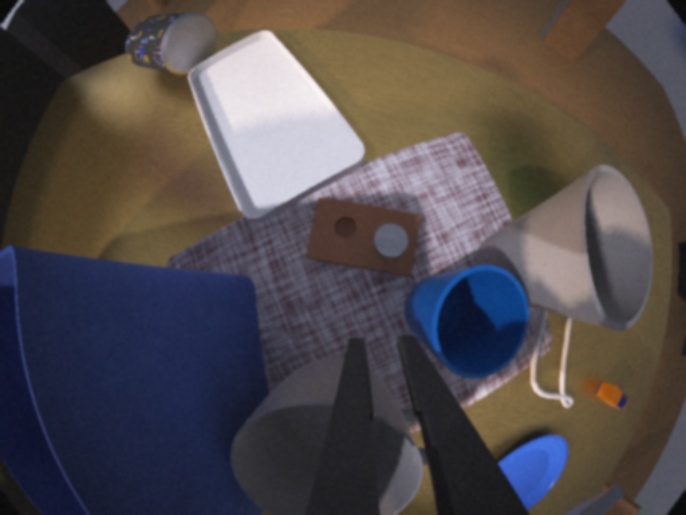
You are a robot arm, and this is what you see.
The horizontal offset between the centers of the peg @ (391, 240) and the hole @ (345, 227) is 1.2 in.
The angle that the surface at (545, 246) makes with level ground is 84 deg.
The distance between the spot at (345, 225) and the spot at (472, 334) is 4.4 in.
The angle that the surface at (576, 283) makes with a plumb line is 6 deg.
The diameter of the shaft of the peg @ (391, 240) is 0.9 in.
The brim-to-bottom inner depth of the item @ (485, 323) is 2.8 in.
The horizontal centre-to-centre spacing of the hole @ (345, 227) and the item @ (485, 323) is 3.4 in.
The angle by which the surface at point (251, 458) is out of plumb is 1 deg.
